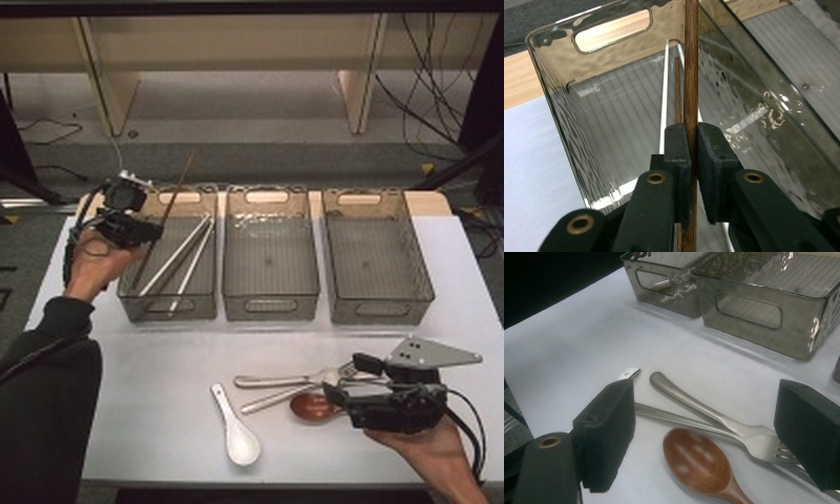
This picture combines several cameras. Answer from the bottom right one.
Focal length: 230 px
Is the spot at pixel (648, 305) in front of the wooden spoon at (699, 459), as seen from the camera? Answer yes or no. No
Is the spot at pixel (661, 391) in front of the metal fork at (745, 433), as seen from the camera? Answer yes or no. No
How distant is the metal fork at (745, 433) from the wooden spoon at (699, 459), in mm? Approx. 52 millimeters
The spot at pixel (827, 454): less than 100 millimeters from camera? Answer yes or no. Yes
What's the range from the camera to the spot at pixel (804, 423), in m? Approx. 0.079 meters
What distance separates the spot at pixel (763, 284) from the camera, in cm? Approx. 35.7 centimeters
